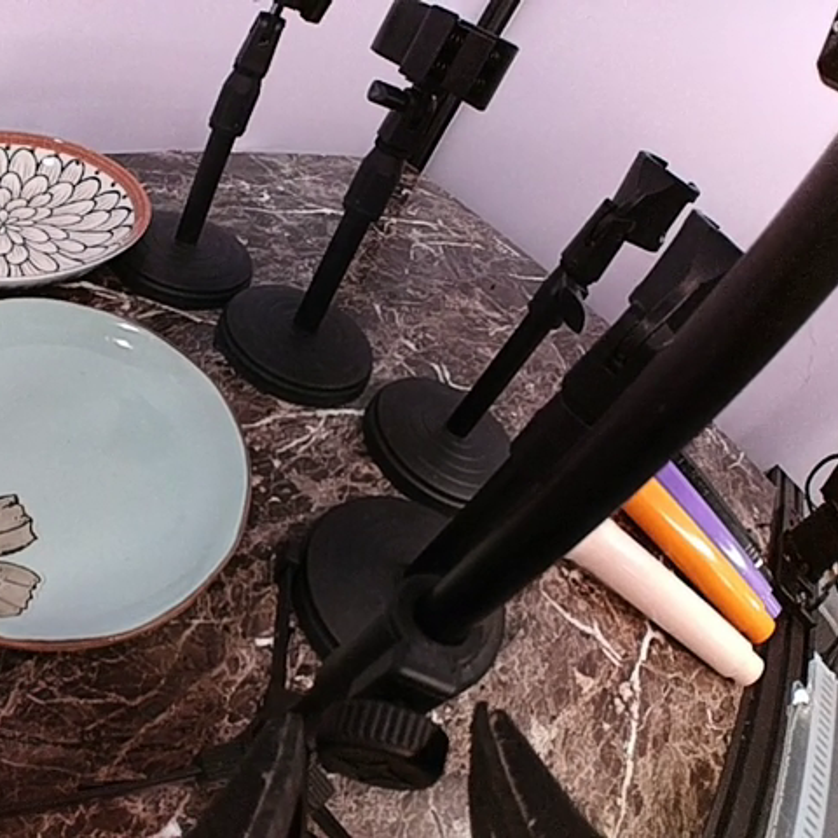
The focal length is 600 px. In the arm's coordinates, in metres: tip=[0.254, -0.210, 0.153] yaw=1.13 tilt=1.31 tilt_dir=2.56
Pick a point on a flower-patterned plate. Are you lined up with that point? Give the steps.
Flower-patterned plate: at (46, 467)
Spot straight below the gripper: (389, 738)
Gap right in the image ≈ -0.106 m
Gap up in the image ≈ 0.139 m
Image right, in the arm's axes = (cos(yaw), sin(yaw)) = (cos(1.13), sin(1.13)) = (0.427, 0.904)
Image up, in the arm's axes = (-sin(yaw), cos(yaw)) = (-0.904, 0.427)
Move = gap right · image right + gap up · image up = -0.106 · (0.427, 0.904) + 0.139 · (-0.904, 0.427) = (-0.171, -0.036) m
New position = tip + move = (0.254, -0.210) + (-0.171, -0.036) = (0.083, -0.246) m
Distance to move = √((-0.171)² + (-0.036)²) = 0.175 m
Lined up (within 0.02 m)? 0.175 ≥ 0.02, so no
